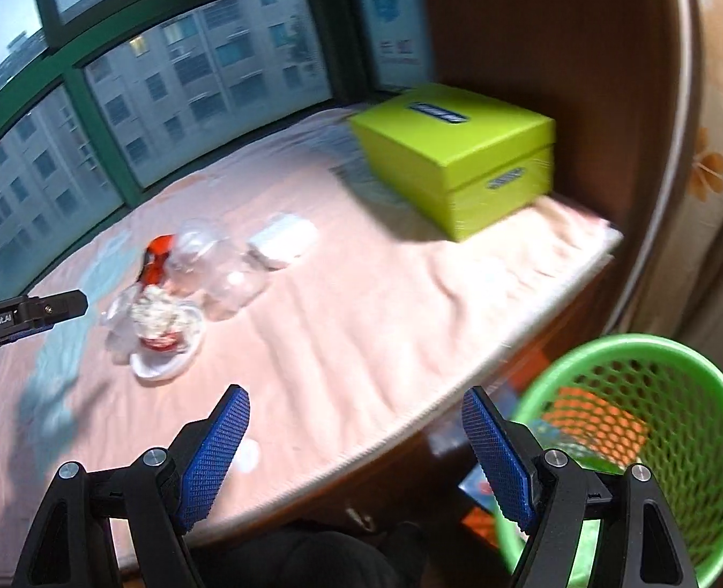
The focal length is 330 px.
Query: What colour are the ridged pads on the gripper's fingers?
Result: Dark blue
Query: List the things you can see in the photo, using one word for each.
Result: Box, basket, windows, cloth, gripper, curtain, buildings
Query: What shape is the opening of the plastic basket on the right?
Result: The opening of the basket is round.
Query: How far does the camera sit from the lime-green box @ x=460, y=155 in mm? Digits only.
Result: 242
